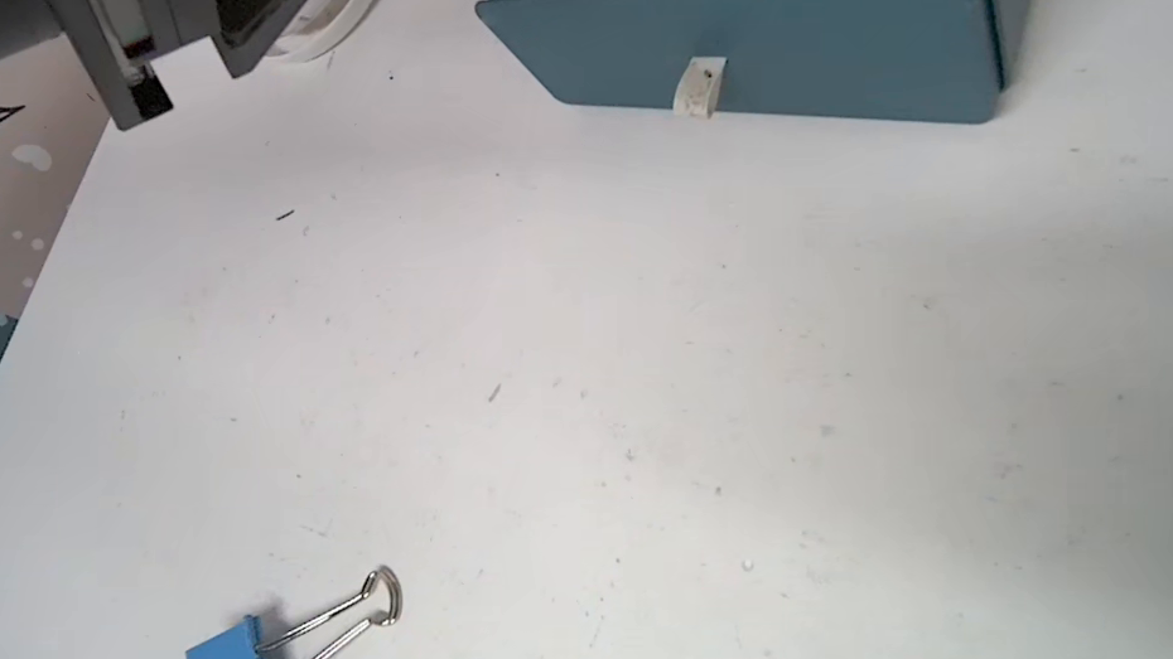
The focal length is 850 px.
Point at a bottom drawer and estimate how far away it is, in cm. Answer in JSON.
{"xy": [849, 48], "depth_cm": 27.3}
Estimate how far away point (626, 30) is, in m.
0.310
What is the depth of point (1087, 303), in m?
0.252
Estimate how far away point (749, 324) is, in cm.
30.7
